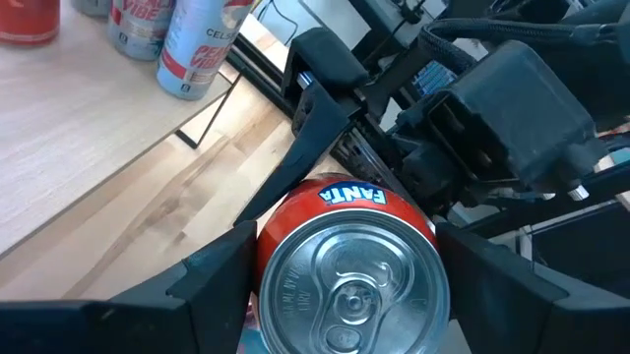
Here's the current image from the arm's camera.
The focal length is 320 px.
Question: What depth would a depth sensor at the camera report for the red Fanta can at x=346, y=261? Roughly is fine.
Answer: 9 cm

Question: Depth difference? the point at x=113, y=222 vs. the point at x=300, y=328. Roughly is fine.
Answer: 30 cm

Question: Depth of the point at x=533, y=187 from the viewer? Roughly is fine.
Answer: 12 cm

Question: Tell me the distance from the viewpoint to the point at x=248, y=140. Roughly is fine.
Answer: 57 cm

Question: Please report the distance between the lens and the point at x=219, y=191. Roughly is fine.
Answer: 49 cm

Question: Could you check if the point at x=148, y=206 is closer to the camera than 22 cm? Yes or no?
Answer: no

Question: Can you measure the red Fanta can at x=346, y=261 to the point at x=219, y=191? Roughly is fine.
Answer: 43 cm

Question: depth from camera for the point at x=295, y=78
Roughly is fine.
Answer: 18 cm

